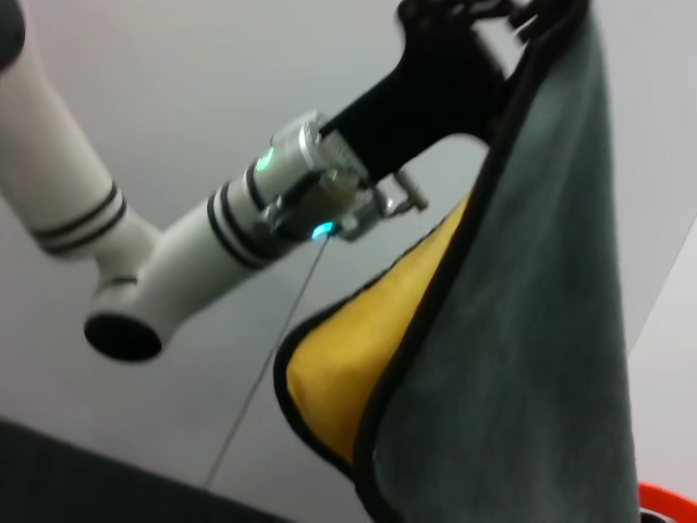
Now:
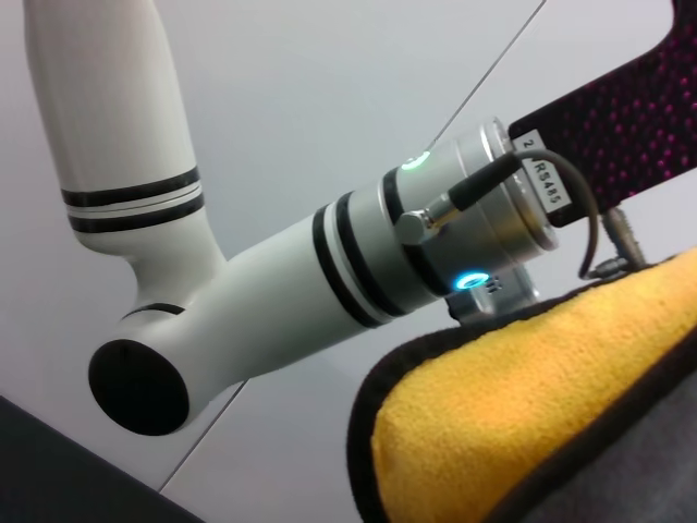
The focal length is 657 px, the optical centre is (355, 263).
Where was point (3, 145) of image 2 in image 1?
[5, 232]
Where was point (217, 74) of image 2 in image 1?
[175, 129]
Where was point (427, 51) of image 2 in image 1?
[353, 67]
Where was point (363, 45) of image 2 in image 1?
[295, 75]
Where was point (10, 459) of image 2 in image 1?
[74, 495]
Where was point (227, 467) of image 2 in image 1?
[260, 465]
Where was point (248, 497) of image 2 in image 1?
[285, 486]
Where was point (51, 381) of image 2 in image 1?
[92, 425]
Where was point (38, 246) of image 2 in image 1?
[55, 312]
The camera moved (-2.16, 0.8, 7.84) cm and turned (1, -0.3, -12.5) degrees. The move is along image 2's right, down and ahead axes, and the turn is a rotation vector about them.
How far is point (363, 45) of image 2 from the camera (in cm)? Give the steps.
Same point in image 1: (295, 75)
Lens distortion: small
Without the rotation = (295, 75) rotated by (-1, 0.3, 12.5) degrees = (339, 79)
Parallax in y = 79 − 45 = 34 px
Pixels from centre = 79 − 263 = -184 px
Depth = (focal length × move down − pixels from centre × move ahead) / parallax = (657 × 0.8 − (-184) × 7.84) / 34 = (525.6 − (-1442.56)) / 34 = 1968.16 / 34 = 57.9 cm
